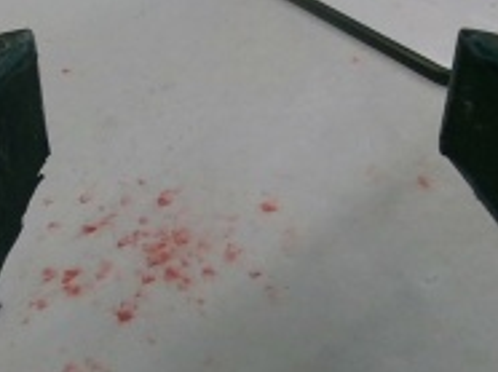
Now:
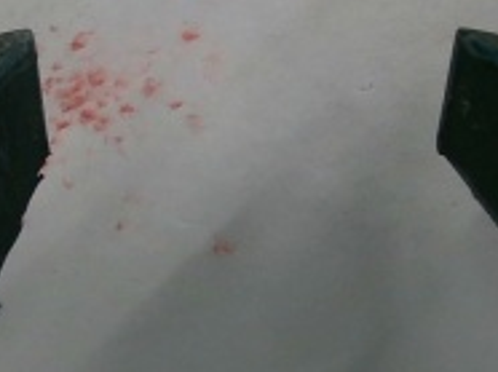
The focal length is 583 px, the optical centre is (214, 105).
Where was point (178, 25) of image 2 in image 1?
[257, 195]
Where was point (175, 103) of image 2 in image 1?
[254, 272]
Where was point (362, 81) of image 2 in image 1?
[427, 274]
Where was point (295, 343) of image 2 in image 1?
out of view
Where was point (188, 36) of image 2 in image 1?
[267, 207]
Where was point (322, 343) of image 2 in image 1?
out of view
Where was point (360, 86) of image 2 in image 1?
[425, 279]
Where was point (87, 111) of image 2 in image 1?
[171, 268]
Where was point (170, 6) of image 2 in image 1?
[250, 175]
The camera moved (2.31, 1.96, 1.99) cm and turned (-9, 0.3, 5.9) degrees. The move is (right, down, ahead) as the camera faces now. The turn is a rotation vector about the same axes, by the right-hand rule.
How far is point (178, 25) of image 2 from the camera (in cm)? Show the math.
Match in image 1: (257, 195)
Lens distortion: small
Corrected for the turn = (257, 195) rotated by (9, -0.3, -5.9) degrees = (258, 98)
Parallax in x = 258 - 178 = 80 px
Pixels from centre = 258 - 214 = 44 px
Depth = (focal length × move right - pixels from centre × move ahead) / parallax = (583 × 2.31 - 44 × 1.99) / 80 = (1346.73 - 87.56) / 80 = 1259.17 / 80 = 15.7 cm
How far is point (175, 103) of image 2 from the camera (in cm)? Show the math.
Match in image 1: (254, 272)
Lens distortion: small
Corrected for the turn = (254, 272) rotated by (9, -0.3, -5.9) degrees = (262, 172)
Parallax in x = 262 - 175 = 87 px
Pixels from centre = 262 - 214 = 48 px
Depth = (focal length × move right - pixels from centre × move ahead) / parallax = (583 × 2.31 - 48 × 1.99) / 87 = (1346.73 - 95.52) / 87 = 1251.21 / 87 = 14.4 cm
